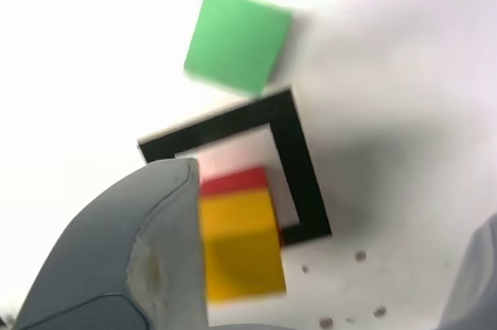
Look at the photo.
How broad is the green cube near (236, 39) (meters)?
approx. 0.041 meters
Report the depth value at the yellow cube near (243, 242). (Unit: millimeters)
approx. 199 millimeters
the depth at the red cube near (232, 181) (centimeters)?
approx. 24.8 centimeters
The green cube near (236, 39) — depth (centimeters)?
approx. 18.8 centimeters
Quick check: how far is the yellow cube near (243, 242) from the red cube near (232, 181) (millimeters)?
approx. 59 millimeters
